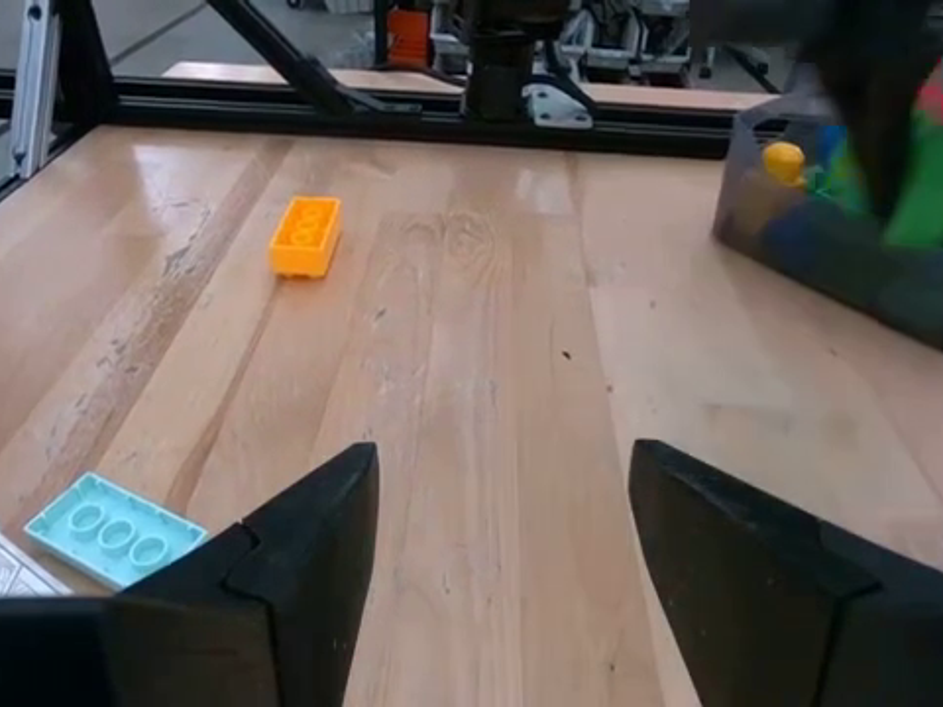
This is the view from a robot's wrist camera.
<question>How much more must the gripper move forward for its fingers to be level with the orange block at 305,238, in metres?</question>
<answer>That'd be 0.295 metres.</answer>
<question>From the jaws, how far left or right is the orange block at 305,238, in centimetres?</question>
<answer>Probably 9.4 centimetres left.</answer>
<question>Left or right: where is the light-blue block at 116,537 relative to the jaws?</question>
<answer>Left, that's it.</answer>
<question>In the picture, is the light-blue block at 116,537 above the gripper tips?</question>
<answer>No.</answer>
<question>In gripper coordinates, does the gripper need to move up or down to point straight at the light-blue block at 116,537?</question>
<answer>Shift down.</answer>
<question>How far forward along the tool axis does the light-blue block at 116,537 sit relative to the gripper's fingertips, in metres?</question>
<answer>Something like 0.108 metres.</answer>
